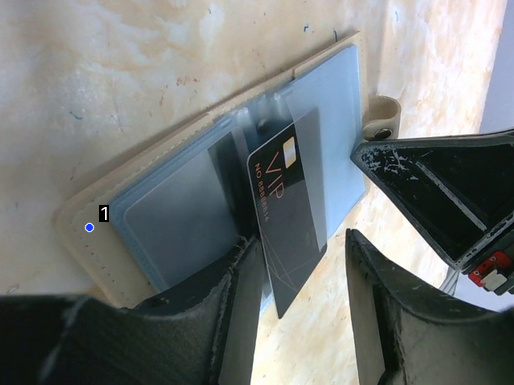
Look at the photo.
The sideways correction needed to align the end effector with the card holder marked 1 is 2 in left.
